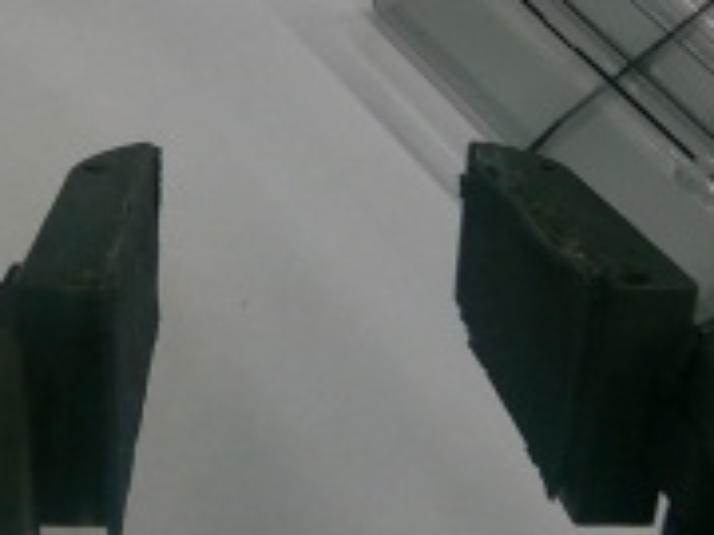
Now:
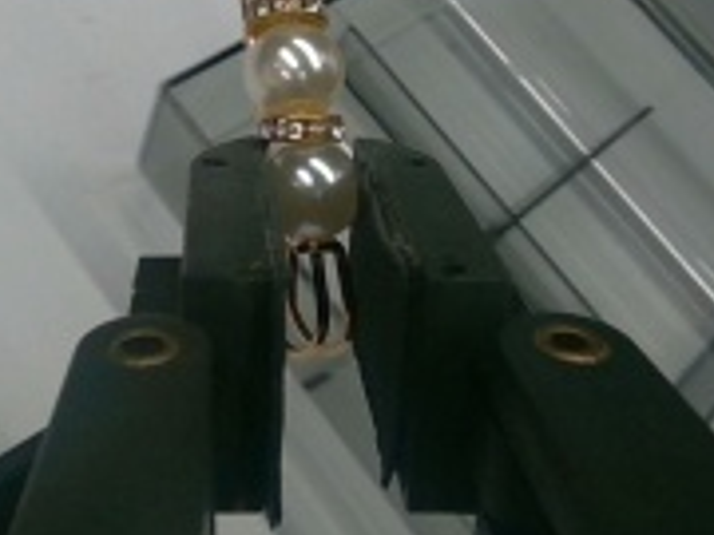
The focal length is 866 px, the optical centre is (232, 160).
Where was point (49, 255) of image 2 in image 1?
[308, 67]
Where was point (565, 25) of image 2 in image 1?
out of view
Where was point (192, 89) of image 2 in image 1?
out of view
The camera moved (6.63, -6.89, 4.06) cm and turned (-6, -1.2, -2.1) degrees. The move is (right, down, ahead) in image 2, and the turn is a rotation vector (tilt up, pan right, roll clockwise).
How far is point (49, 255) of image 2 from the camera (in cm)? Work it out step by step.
Match in image 1: (308, 67)
Lens distortion: small
Without the rotation = (308, 67) rotated by (6, 1.2, 2.1) degrees = (333, -23)
Disparity in x = 333 − 49 = 284 px
Pixels from centre = 333 − 232 = 101 px
Depth = (focal length × move right − pixels from centre × move ahead) / disparity = (866 × 6.63 − 101 × 4.06) / 284 = (5741.58 − 410.06) / 284 = 5331.52 / 284 = 18.8 cm
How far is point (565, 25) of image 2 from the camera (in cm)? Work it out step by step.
Match in image 1: out of view, so can't triangulate
Estimated depth ≈ 23.5 cm
